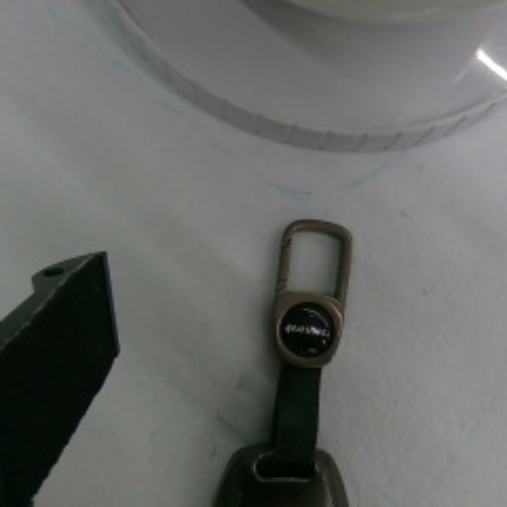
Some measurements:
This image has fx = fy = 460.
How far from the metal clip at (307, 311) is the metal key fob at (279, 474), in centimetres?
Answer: The 3D distance between the metal key fob at (279, 474) and the metal clip at (307, 311) comes to 4.5 centimetres.
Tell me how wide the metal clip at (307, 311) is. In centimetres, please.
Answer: A grasp on the metal clip at (307, 311) requires a jaw opening of about 2.0 centimetres.
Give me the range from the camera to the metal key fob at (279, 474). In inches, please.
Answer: The estimated depth of the metal key fob at (279, 474) from the camera is 4.9 inches.
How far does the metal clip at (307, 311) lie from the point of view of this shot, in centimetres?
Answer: The metal clip at (307, 311) appears at a camera distance of 13.3 centimetres.
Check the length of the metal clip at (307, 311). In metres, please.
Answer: The overall length of the metal clip at (307, 311) works out to 0.043 metres.
